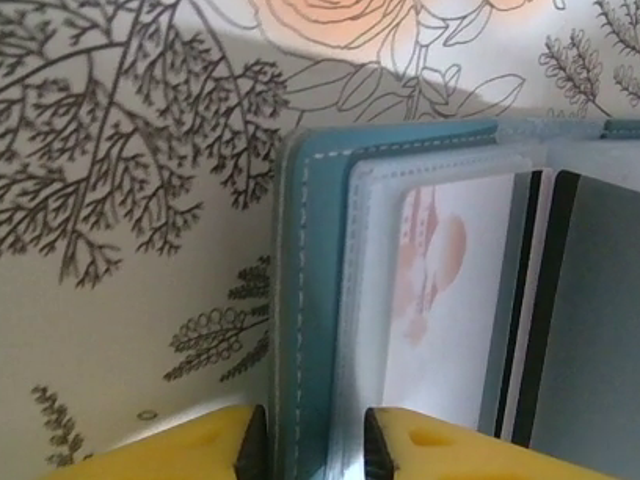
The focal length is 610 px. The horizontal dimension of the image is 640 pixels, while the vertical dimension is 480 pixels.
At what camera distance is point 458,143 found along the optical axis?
4.24 inches

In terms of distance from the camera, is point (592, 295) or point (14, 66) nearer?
point (14, 66)

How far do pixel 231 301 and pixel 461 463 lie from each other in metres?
0.045

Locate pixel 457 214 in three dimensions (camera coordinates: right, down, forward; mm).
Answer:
(24, -5, 108)

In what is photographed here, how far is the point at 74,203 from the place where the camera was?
8.2 cm

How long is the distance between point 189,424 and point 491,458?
39 millimetres

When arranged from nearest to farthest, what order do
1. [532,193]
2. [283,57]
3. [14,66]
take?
[14,66] < [283,57] < [532,193]

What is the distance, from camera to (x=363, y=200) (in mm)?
92

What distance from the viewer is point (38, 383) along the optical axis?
8.6 centimetres

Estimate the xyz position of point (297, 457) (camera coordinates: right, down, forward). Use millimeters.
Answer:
(-4, 34, 97)

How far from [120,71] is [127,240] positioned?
2.4 cm

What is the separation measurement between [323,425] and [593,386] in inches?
2.39

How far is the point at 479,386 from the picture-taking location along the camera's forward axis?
12.5cm

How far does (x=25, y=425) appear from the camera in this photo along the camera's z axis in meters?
0.087

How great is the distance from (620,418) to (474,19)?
0.082m

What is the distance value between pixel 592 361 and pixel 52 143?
0.353 feet

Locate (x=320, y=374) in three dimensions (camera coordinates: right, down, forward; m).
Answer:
(0.000, 0.021, 0.095)

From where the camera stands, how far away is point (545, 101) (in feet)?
0.442

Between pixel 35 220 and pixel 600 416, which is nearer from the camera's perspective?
pixel 35 220

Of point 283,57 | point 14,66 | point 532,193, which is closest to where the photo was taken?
point 14,66

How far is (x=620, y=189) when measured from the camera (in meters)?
0.117

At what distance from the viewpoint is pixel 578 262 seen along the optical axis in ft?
0.409

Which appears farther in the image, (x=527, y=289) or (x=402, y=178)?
(x=527, y=289)
